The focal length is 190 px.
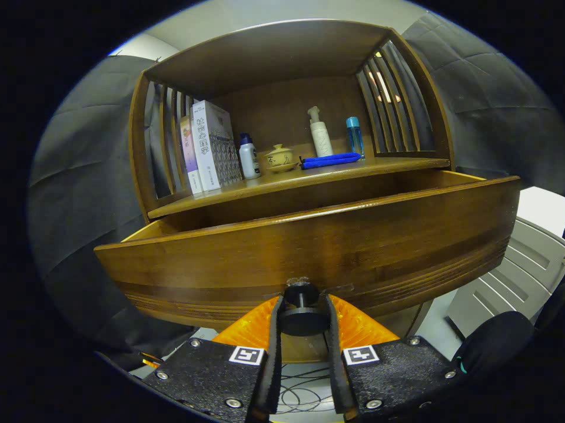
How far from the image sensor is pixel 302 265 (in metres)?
0.137

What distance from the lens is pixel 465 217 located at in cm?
11.0

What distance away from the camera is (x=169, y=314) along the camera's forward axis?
0.594 ft

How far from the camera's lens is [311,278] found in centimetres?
14.0

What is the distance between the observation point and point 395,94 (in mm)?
302

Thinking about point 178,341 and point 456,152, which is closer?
point 456,152

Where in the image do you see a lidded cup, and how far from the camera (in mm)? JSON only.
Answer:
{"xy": [279, 158], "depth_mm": 457}

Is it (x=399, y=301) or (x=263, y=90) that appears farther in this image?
(x=263, y=90)

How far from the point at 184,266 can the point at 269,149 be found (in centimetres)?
49.9

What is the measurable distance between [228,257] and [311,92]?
0.608 metres

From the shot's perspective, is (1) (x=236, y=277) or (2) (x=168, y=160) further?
(2) (x=168, y=160)

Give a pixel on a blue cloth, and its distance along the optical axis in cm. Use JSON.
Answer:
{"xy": [329, 160], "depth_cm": 40.1}

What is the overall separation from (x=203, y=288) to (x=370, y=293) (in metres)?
0.151

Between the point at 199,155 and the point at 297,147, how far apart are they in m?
0.297

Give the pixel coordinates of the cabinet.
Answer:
(288, 59)

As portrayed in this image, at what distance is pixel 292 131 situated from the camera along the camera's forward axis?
0.542 metres

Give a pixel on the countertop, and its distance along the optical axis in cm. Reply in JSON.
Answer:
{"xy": [299, 177], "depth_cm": 26.8}

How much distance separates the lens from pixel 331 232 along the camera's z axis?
0.417ft

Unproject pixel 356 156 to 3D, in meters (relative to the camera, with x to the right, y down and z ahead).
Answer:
(0.163, -0.143, 0.392)

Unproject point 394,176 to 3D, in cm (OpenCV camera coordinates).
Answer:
(24.5, -9.3, 37.1)

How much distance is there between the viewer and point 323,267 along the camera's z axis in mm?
136
